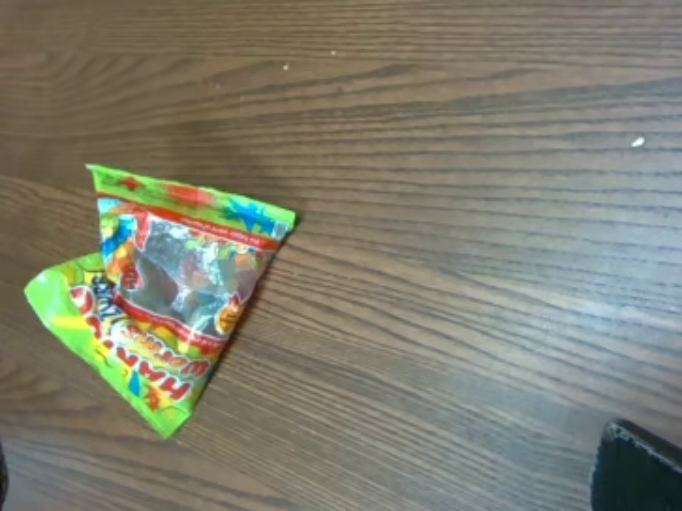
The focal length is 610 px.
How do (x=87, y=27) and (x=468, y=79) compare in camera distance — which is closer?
(x=468, y=79)

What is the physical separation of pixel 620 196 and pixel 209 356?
10.43 inches

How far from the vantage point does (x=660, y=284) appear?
30.9 cm

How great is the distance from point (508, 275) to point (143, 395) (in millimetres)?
258

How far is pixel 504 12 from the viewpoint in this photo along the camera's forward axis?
14.00 inches

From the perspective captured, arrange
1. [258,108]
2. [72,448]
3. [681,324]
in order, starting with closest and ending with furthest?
[681,324]
[258,108]
[72,448]

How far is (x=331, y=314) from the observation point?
1.277 feet

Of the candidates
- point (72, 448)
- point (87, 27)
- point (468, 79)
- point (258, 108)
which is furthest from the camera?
point (87, 27)

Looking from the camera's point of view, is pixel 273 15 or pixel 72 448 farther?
pixel 72 448

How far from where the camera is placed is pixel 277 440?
1.309 ft

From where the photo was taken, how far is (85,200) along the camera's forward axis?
0.508 meters

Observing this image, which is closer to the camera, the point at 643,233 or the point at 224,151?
the point at 643,233

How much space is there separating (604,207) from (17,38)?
1.843ft

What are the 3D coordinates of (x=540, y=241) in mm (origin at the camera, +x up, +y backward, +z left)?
(8, -336, -106)

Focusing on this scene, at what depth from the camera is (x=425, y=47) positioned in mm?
376

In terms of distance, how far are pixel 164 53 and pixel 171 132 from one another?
0.229ft

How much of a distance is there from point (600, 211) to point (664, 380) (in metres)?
0.087

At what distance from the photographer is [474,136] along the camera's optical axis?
357 millimetres

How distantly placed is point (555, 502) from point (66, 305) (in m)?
0.315

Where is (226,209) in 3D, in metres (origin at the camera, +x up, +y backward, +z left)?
(0.030, -0.397, 0.076)

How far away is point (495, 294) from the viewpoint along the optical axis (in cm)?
34.4

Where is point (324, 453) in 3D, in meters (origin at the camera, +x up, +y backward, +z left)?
(-0.122, -0.383, 0.011)

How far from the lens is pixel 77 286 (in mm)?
391
